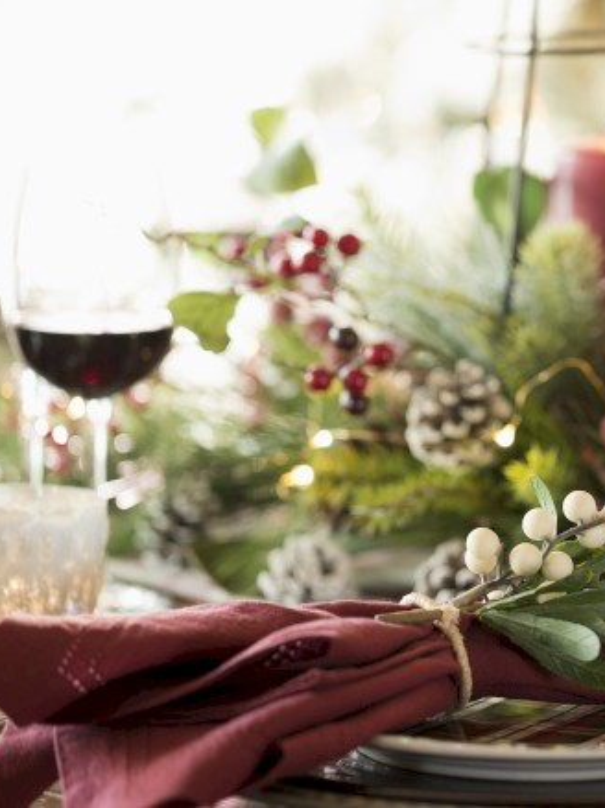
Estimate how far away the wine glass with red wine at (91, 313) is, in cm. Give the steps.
Endpoints: (91, 136), (91, 486)
Real size: about 17.7 cm
Size in the image = 486 - 136 = 350 px
Focal length: about 3310 px
Distance from the camera = focal length * real size / size in the image = 3310 * 17.7 / 350 = 167.4 cm
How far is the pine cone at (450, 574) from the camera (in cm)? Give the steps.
Endpoints: (412, 590), (465, 564)
Real size: about 3.1 cm
Size in the image = sqrt((465 - 412)^2 + (590 - 564)^2) = 59 px
Distance from the camera = focal length * real size / size in the image = 3310 * 3.1 / 59 = 173.9 cm
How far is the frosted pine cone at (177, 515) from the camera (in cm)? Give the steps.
Endpoints: (182, 475), (182, 568)
Real size: about 5.3 cm
Size in the image = 568 - 475 = 93 px
Distance from the camera = focal length * real size / size in the image = 3310 * 5.3 / 93 = 188.6 cm
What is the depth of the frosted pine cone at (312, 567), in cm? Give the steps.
Endpoints: (255, 578), (355, 578)
Real size: about 5.3 cm
Size in the image = 355 - 255 = 100 px
Distance from the camera = focal length * real size / size in the image = 3310 * 5.3 / 100 = 175.4 cm
